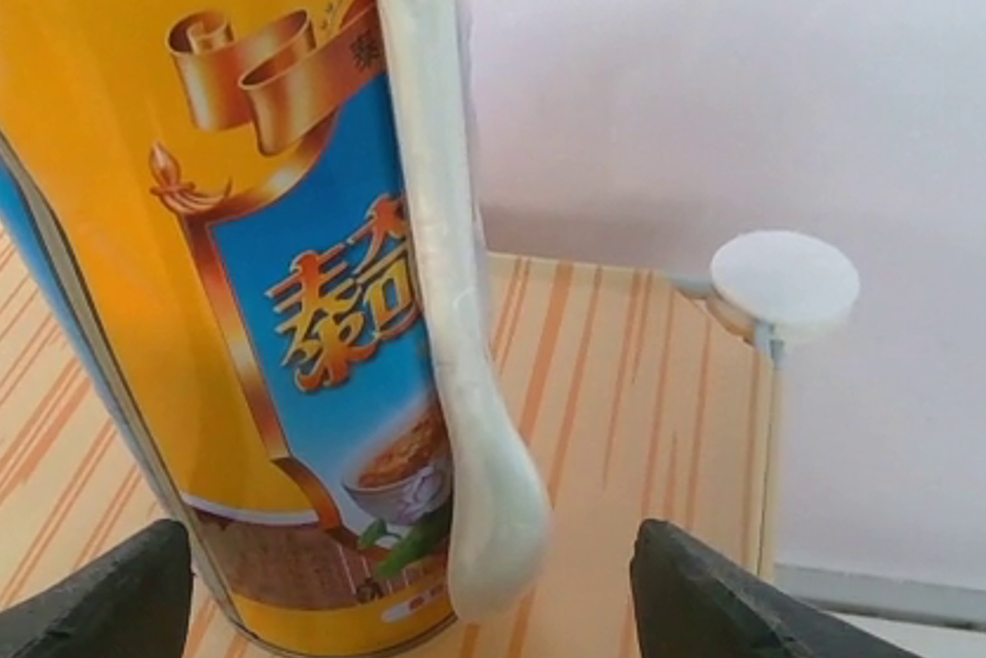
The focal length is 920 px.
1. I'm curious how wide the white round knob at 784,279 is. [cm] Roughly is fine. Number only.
4
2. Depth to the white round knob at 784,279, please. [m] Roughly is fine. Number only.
0.23
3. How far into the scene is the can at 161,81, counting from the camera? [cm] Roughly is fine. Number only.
9
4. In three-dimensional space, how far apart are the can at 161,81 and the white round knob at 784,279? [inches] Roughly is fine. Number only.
7
